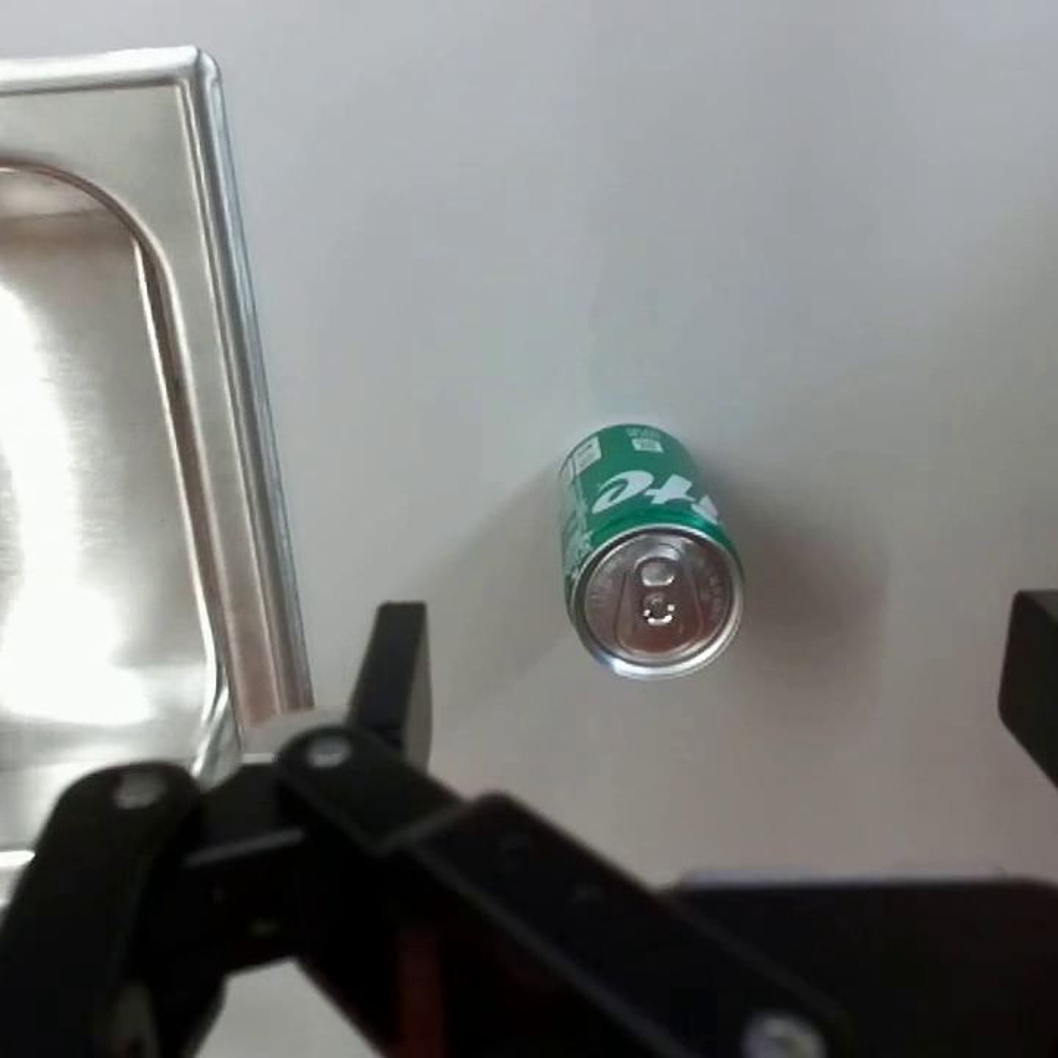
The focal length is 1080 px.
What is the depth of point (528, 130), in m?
0.377
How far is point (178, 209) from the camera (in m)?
0.384
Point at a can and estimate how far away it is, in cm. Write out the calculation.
Pixel: (653, 560)
Opposite edges: (563, 557), (730, 543)
Apparent span = √((730 − 563)² + (557 − 543)²) = 168 px
Real span ≈ 5.2 cm
Distance from the camera = focal length × real span / apparent span = 1080 × 5.2 / 168 = 33.4 cm
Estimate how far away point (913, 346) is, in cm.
40.3
